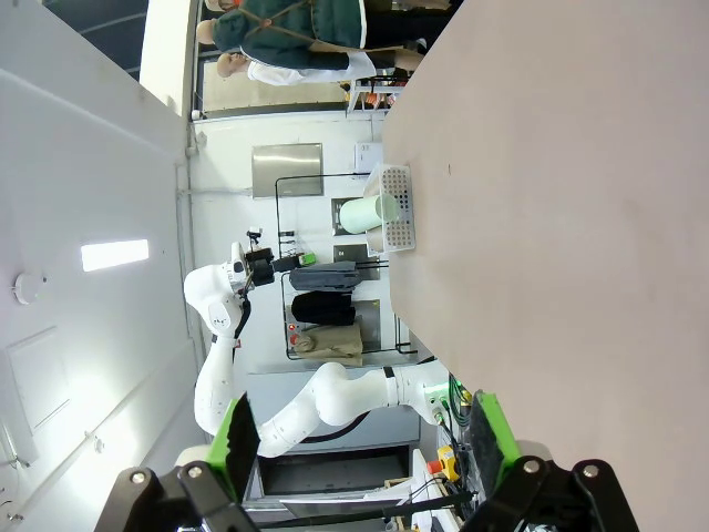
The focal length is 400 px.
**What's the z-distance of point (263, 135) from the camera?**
It's 406 cm away.

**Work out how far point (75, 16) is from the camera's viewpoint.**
293 cm or so.

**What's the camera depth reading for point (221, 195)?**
The camera is 408 cm from point (221, 195).

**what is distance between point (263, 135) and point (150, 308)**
Best guess: 216 cm.

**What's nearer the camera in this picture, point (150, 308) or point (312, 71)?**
Point (312, 71), I think.

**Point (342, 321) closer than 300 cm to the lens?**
No.

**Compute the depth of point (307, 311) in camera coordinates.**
Maybe 416 cm.

